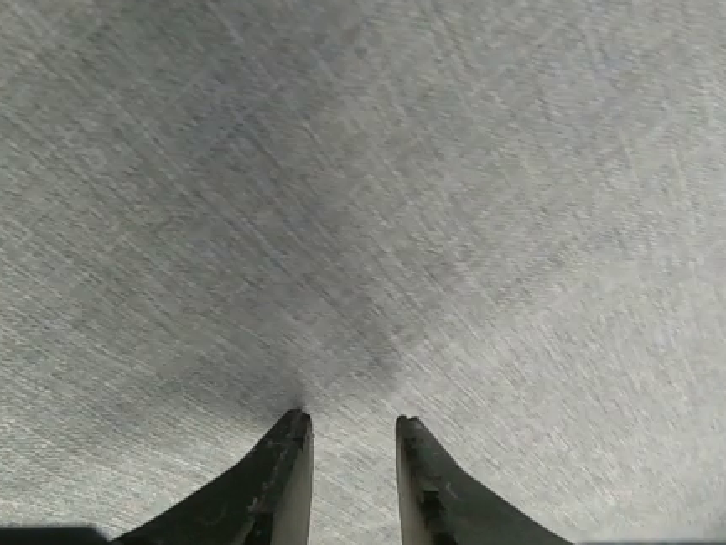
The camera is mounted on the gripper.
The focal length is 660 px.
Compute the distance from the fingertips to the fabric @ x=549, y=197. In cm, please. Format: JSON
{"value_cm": 6.7}

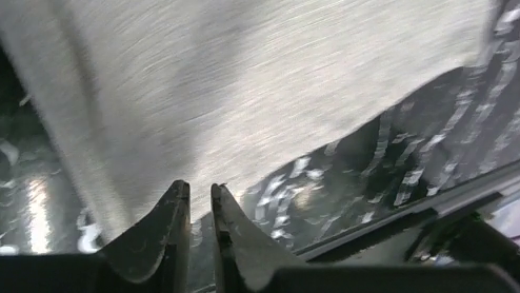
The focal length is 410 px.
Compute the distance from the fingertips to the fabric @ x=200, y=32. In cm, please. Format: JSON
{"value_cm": 5.7}

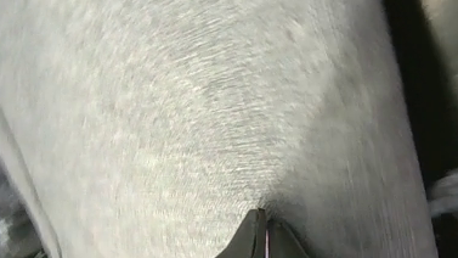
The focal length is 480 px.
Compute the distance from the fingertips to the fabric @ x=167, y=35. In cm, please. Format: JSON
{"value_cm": 6.6}

